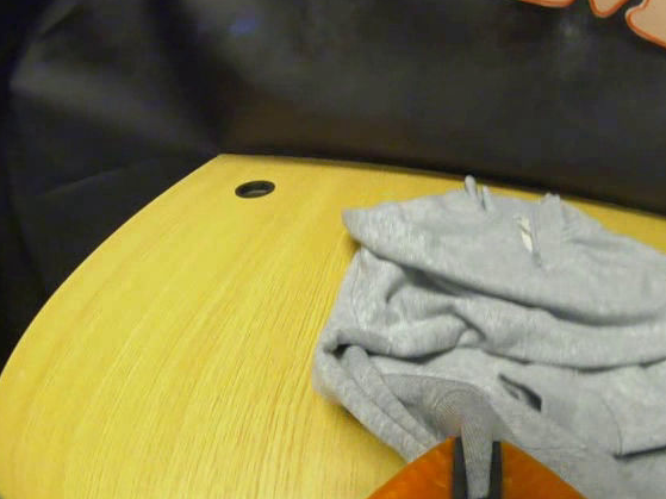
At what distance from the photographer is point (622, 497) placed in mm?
110

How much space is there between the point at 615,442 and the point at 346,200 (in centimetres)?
41.3

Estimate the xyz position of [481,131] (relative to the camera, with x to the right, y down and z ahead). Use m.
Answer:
(0.190, -0.190, 0.475)

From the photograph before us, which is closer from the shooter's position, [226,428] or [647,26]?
[226,428]

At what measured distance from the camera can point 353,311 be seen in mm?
272

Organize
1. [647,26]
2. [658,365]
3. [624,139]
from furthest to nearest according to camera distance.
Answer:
[624,139], [647,26], [658,365]

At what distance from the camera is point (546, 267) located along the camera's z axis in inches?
12.19

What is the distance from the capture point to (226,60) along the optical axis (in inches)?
19.67

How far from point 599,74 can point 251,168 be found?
0.52 m

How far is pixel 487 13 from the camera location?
371mm

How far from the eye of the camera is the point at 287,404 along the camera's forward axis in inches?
8.93

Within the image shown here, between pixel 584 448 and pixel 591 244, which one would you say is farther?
pixel 591 244

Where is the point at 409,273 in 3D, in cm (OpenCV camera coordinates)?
(6.0, 2.1, 29.8)

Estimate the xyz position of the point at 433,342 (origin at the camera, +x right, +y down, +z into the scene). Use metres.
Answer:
(0.065, 0.071, 0.242)

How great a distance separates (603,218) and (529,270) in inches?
10.31

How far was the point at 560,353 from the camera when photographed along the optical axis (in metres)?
0.22

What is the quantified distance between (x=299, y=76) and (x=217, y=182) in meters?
0.20

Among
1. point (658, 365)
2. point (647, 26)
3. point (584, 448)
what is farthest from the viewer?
point (647, 26)

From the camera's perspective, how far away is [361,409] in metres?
0.17

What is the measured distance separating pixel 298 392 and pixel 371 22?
0.48 metres

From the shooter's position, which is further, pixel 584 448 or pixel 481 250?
pixel 481 250

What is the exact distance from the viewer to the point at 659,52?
1.019 feet

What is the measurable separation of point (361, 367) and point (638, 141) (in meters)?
0.51
